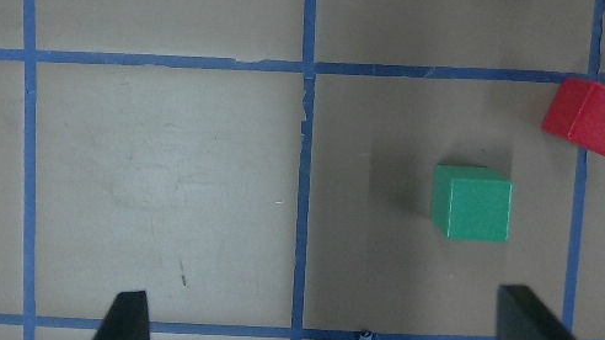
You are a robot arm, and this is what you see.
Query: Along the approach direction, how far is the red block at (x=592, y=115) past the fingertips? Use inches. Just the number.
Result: 11.3
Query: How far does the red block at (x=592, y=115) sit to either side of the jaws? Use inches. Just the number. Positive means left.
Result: -9.1
